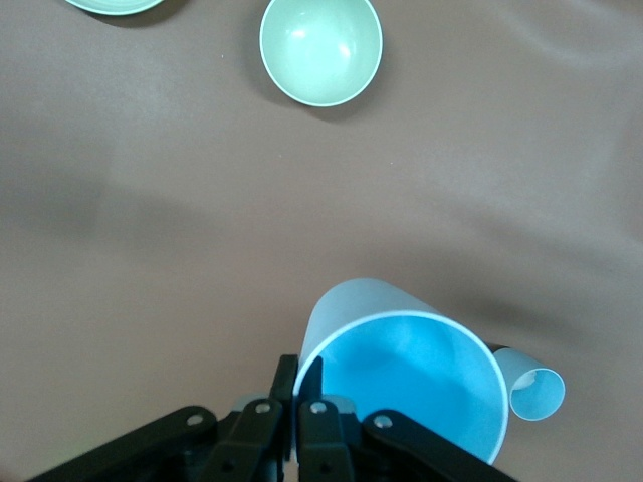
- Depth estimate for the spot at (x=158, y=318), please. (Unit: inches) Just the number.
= 20.7
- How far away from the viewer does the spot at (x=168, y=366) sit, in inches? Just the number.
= 21.3
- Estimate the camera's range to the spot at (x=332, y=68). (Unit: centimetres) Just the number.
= 47.1
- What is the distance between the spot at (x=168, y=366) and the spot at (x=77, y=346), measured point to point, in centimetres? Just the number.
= 12.2
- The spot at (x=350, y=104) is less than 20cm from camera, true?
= No.
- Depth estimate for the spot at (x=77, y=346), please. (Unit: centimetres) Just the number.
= 52.5
